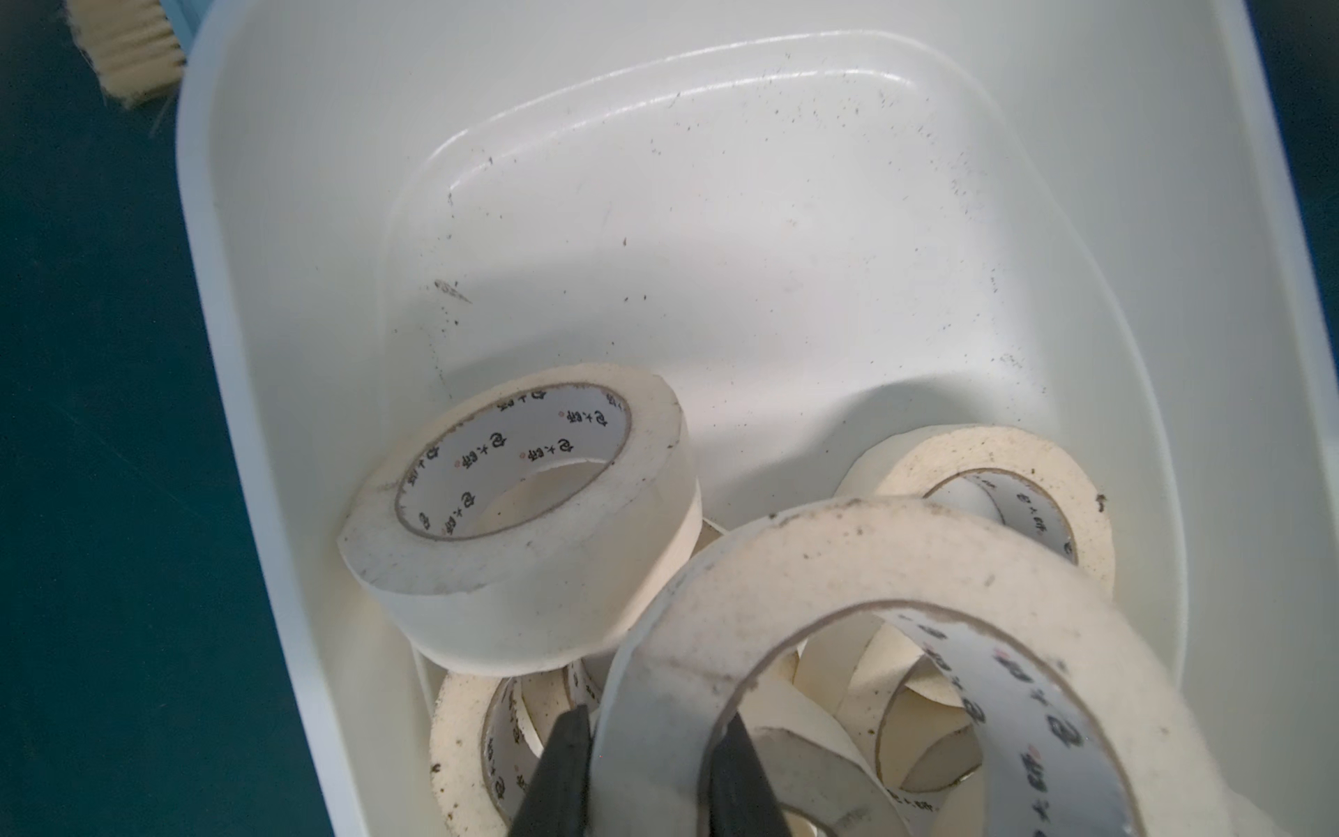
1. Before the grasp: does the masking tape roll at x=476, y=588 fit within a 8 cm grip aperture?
No
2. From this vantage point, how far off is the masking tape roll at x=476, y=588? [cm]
12.1 cm
